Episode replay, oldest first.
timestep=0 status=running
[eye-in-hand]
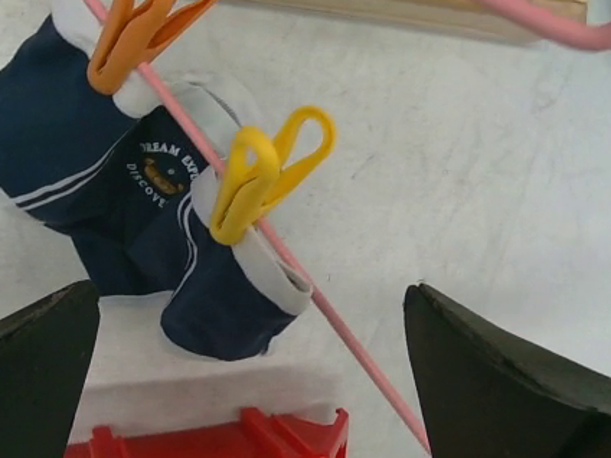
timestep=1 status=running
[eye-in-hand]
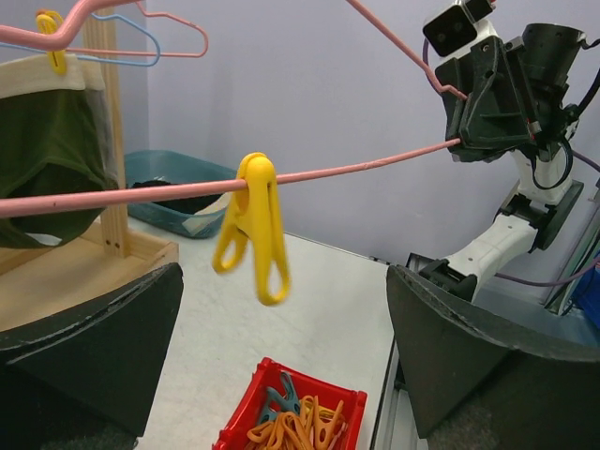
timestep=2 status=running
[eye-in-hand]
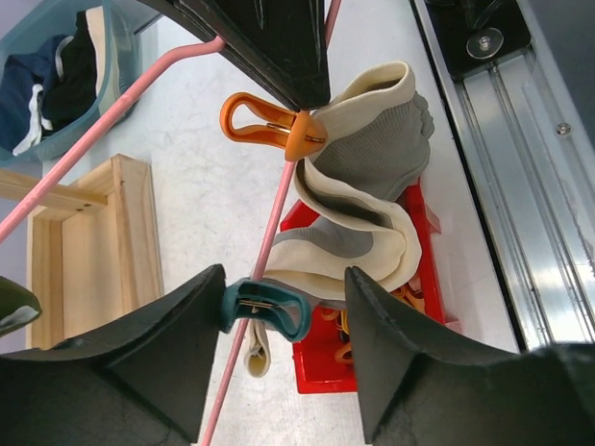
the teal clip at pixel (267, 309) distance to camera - 6.0 inches
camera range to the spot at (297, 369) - 11.7 inches
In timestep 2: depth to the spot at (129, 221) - 19.2 inches
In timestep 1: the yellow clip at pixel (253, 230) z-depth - 5.6 inches
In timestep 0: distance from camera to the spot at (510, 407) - 3.4 inches
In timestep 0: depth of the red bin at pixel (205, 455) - 11.8 inches
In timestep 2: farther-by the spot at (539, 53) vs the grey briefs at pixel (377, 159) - 4.9 inches
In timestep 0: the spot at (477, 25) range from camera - 14.9 inches
